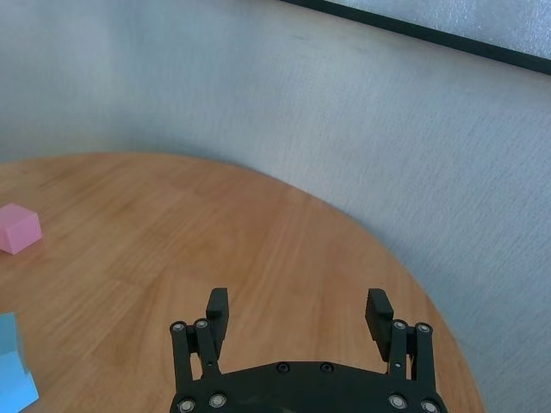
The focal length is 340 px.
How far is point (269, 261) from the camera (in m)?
0.376
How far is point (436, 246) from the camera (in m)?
0.452
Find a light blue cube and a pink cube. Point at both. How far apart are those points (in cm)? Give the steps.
Light blue cube: at (18, 389), depth ≈ 20.2 cm
Pink cube: at (20, 225), depth ≈ 30.4 cm
Offset across the image ≈ 12.0 cm
Depth offset = 30.4 - 20.2 = 10.2 cm
Distance = sqrt(offset across the image^2 + depth offset^2) = sqrt(12.0^2 + 10.2^2) = 15.7 cm
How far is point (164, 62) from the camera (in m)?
0.559
